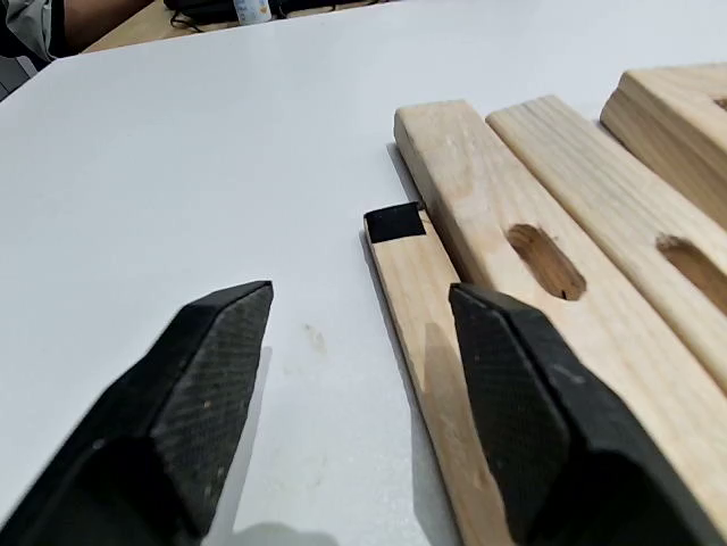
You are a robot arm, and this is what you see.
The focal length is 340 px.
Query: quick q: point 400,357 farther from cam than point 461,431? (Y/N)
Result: Y.
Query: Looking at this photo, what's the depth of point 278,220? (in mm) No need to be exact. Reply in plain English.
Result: Looking through the camera, point 278,220 is about 160 mm away.
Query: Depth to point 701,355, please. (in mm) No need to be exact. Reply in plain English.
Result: The camera is separated from point 701,355 by 92 mm.
